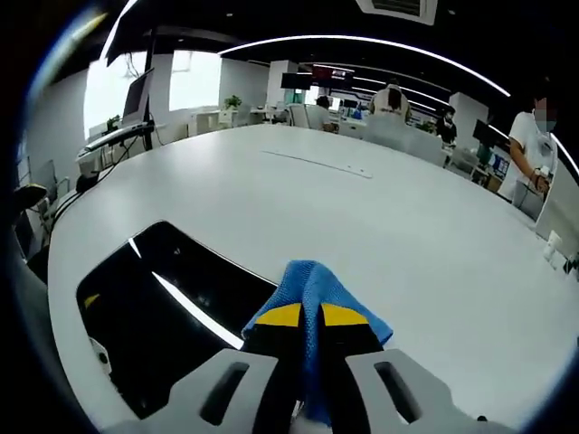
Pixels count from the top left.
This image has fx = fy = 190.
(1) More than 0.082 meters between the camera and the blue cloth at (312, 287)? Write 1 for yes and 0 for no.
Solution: 1
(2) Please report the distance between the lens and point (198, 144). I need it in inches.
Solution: 22.5 inches
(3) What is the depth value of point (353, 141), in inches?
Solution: 32.8 inches
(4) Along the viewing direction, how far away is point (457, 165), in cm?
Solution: 206.0 centimeters
